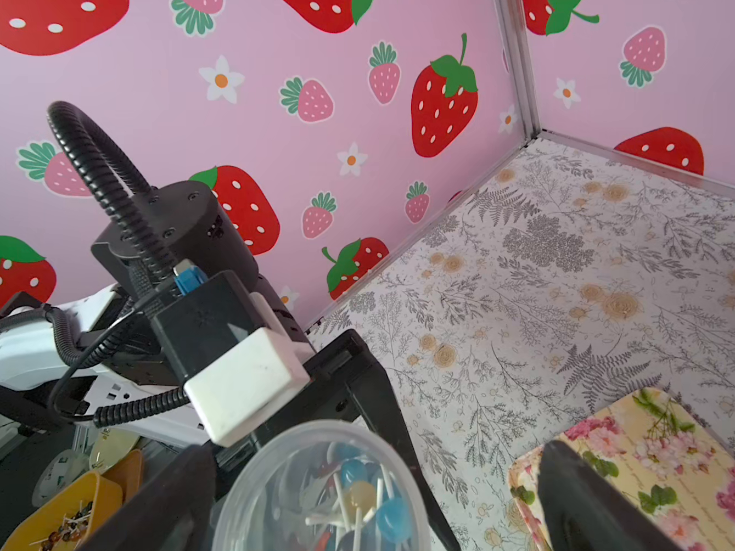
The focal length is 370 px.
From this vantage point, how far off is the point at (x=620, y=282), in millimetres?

549

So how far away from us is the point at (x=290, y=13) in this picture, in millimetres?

560

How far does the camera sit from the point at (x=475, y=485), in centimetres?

48.7

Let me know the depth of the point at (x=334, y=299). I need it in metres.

0.869

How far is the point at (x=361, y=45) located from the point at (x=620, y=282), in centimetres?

55.3

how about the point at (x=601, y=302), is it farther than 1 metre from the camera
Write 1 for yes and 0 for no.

0

